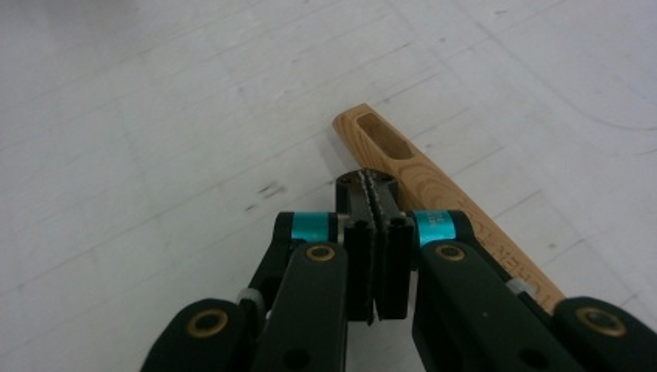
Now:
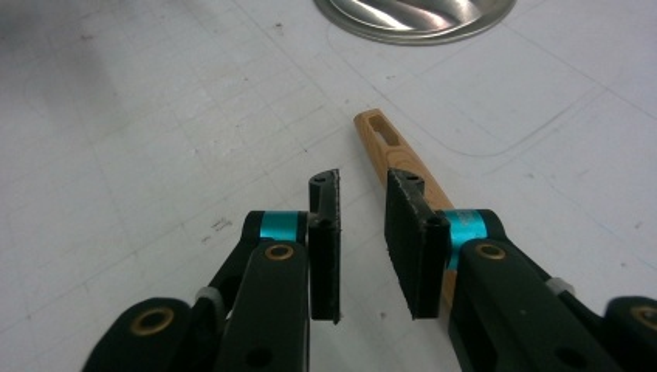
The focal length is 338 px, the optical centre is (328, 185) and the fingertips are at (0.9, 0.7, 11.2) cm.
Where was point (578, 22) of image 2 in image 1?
out of view
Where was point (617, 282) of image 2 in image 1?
out of view
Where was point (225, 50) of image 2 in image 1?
out of view
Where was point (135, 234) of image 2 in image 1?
[158, 192]
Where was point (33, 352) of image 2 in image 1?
[25, 334]
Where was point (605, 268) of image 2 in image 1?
out of view
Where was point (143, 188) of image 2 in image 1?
[170, 132]
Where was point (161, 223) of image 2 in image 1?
[193, 181]
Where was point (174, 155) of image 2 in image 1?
[211, 93]
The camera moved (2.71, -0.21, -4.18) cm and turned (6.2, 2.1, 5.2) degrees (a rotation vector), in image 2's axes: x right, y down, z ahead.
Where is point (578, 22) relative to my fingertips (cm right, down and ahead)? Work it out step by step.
Same point in image 1: out of view, so can't triangulate
Depth by eye ≈ 21.0 cm
Right of the camera ≈ 15.8 cm
Down from the camera ≈ -10.3 cm
From the fingertips = (right, down, depth) - fingertips = (15.8, -10.3, 21.0) - (0.9, 0.7, 11.2) = (14.9, -11.0, 9.8) cm
Would the fingertips close on that exact spot? no
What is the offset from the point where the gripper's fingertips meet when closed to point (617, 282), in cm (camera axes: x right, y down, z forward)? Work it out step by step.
Same point in image 1: out of view, so can't triangulate
Depth by eye ≈ 13.7 cm
Right of the camera ≈ 11.9 cm
Down from the camera ≈ 4.0 cm
From the fingertips = (right, down, depth) - fingertips = (11.9, 4.0, 13.7) - (0.9, 0.7, 11.2) = (11.0, 3.3, 2.5) cm
Would the fingertips close on that exact spot? no
